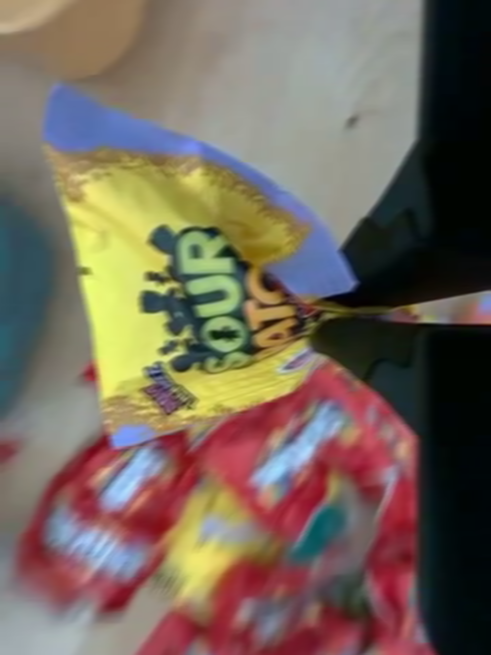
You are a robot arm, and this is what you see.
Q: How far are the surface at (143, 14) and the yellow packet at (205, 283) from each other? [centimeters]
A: 18.3 cm
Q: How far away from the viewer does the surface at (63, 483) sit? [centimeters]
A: 23.6 cm
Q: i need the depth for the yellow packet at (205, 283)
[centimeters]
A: 8.0 cm
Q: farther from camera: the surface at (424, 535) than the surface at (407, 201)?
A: No
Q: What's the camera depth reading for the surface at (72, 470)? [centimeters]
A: 23.2 cm
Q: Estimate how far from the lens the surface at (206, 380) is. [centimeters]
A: 9.1 cm
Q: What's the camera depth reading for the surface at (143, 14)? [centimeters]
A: 20.4 cm
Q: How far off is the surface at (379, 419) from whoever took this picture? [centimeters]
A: 21.5 cm
